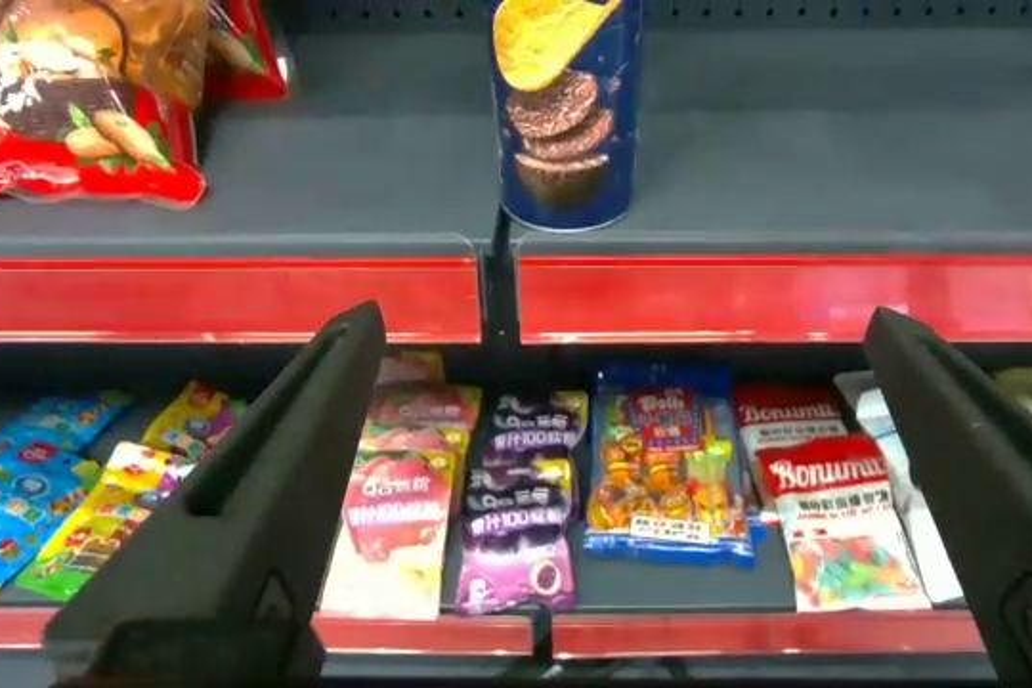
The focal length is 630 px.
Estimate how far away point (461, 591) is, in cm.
58.0
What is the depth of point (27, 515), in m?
0.648
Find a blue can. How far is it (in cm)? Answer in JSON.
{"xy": [568, 41], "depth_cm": 23.4}
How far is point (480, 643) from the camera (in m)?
0.581
